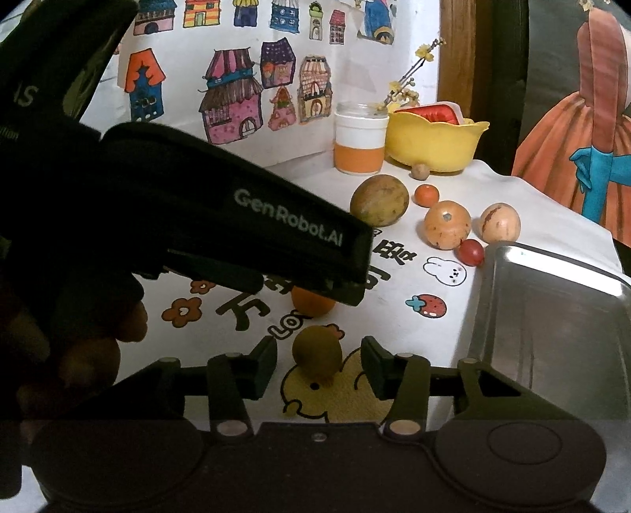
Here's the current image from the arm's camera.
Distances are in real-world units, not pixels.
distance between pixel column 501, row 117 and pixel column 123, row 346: 90 centimeters.
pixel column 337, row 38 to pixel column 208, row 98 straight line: 24 centimeters.
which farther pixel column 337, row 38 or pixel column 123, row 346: Pixel column 337, row 38.
